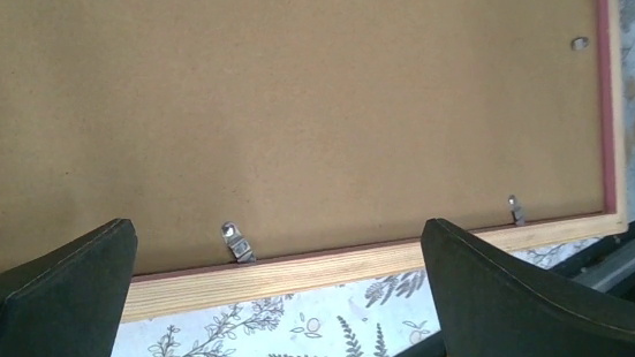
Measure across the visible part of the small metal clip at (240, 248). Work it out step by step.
True size ≈ 2.1 cm
Edge pixels: (224, 225), (249, 261)
Size in pixels = √((249 - 224)² + (261 - 225)²) = 44 px
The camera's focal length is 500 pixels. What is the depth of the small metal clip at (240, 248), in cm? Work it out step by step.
Distance = focal length · true size / size in pixels = 500 · 2.1 / 44 = 23.9 cm
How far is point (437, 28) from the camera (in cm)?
30.3
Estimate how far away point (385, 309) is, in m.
0.279
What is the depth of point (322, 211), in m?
0.259
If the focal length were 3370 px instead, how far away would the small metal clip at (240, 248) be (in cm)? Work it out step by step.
Distance = focal length · true size / size in pixels = 3370 · 2.1 / 44 = 160.8 cm
